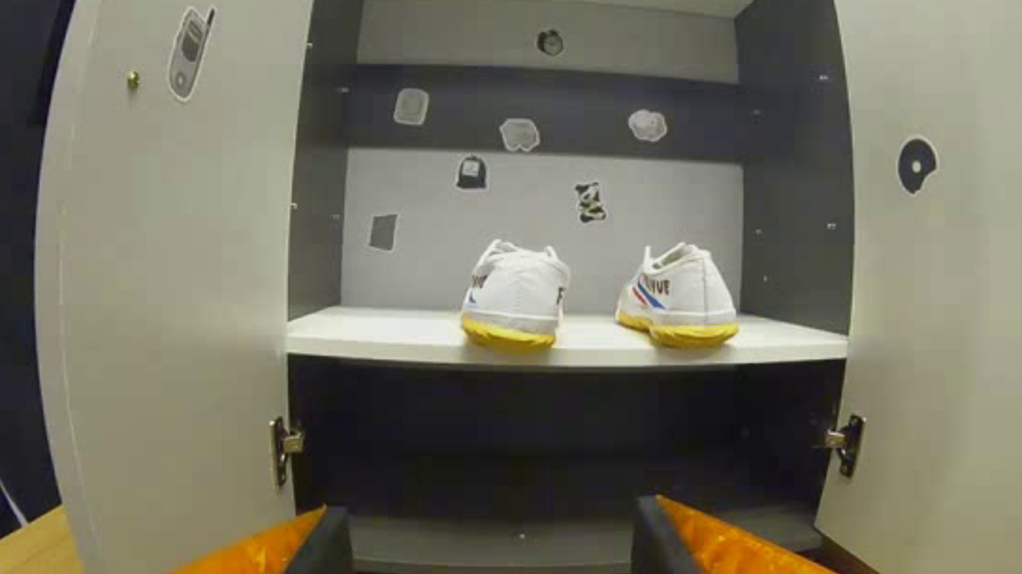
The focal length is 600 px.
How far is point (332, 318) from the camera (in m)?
0.569
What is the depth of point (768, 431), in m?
0.580
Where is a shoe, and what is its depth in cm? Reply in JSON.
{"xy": [522, 279], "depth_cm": 42.1}
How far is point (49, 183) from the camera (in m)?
0.181
